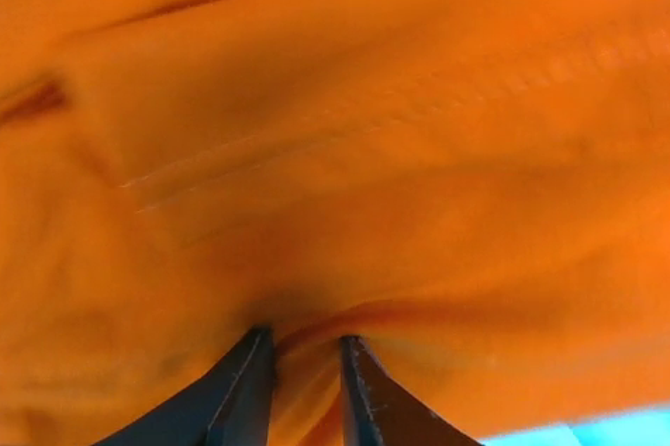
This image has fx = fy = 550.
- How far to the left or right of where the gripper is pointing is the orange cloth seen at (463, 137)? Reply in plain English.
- About 4 centimetres to the right, I think.
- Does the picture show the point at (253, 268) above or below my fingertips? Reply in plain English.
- The point at (253, 268) appears above the fingertips in the picture.
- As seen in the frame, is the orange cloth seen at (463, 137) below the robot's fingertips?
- No.
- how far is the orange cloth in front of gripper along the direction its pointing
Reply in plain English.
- About 2 centimetres.
